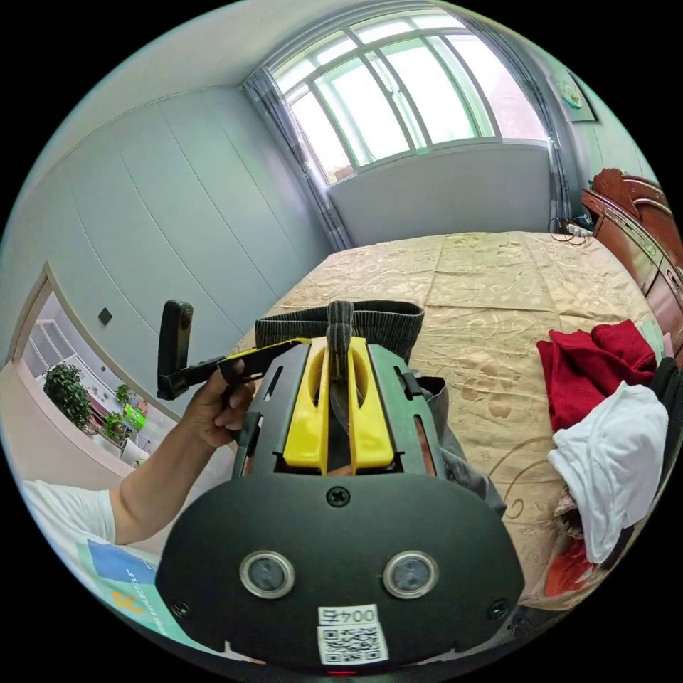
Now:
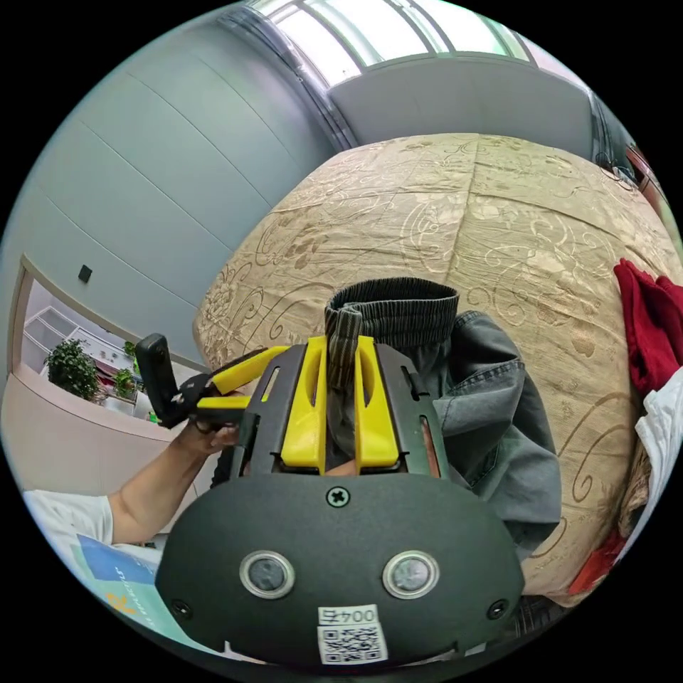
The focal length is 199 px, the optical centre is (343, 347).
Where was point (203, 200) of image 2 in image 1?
[222, 283]
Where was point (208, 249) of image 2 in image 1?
[223, 327]
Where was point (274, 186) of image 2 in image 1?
[282, 277]
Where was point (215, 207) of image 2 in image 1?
[232, 291]
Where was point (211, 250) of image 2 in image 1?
[225, 328]
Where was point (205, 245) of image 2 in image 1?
[220, 323]
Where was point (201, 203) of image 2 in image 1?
[220, 285]
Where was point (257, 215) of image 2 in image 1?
[266, 302]
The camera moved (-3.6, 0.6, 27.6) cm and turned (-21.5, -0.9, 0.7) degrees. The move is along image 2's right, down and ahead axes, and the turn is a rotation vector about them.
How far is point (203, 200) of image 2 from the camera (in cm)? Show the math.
Same point in image 1: (222, 283)
Lens distortion: too large to triangulate
Estimated depth ≈ 128.1 cm
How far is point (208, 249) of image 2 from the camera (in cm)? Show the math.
Same point in image 1: (223, 327)
Lens distortion: too large to triangulate
Estimated depth ≈ 153.0 cm
